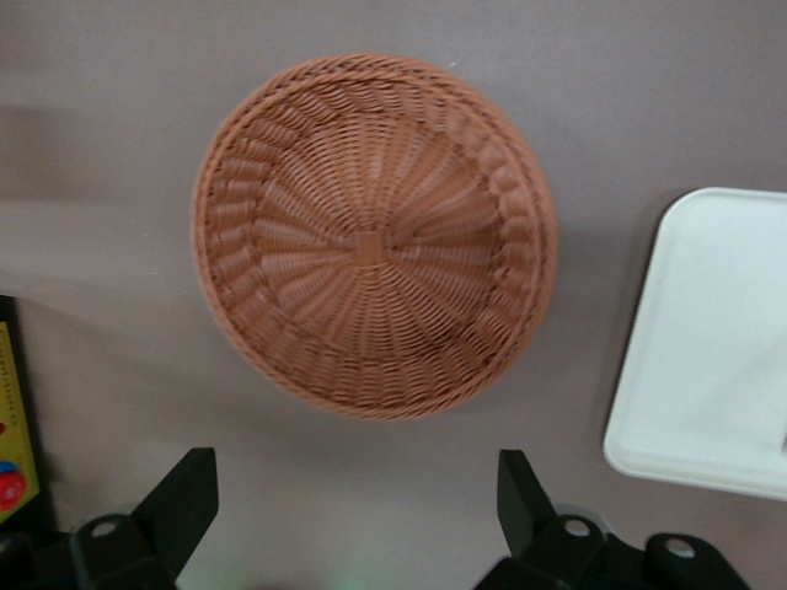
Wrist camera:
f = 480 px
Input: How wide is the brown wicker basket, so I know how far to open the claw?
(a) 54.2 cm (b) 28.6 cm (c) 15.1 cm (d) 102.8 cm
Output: b
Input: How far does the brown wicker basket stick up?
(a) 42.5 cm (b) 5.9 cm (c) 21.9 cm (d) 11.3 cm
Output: b
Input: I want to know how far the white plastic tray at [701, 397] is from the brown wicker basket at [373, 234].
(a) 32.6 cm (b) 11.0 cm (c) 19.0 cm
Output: a
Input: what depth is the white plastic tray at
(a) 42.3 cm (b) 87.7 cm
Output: a
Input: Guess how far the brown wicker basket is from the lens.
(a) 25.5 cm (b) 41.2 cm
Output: b
